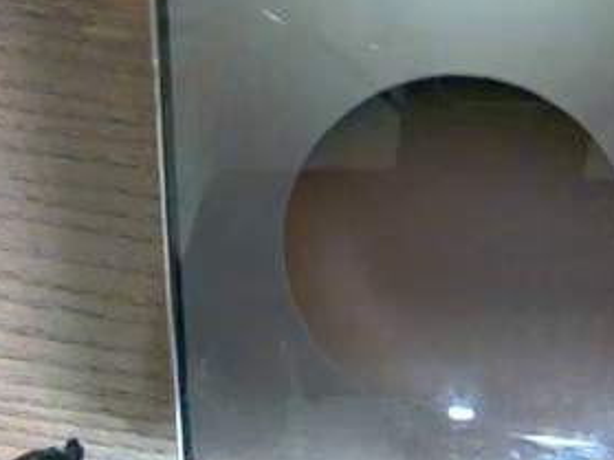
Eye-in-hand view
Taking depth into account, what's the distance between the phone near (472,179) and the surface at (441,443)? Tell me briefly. Around 1.5 in, point to point.
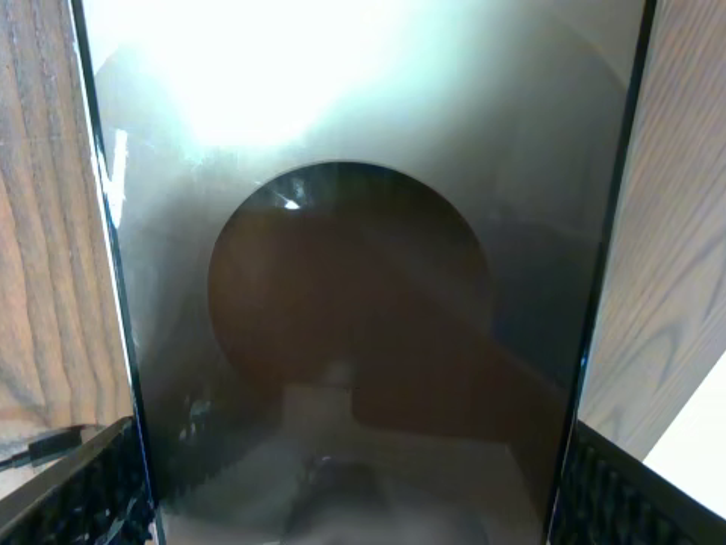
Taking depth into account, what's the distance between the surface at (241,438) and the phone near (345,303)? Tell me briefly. Around 1.2 in, point to point.
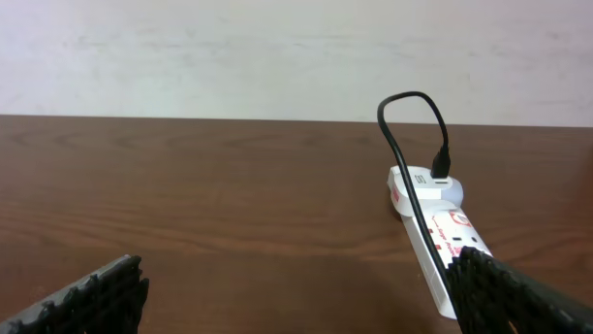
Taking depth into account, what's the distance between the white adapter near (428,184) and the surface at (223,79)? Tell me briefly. Around 16.3 in, point to point.
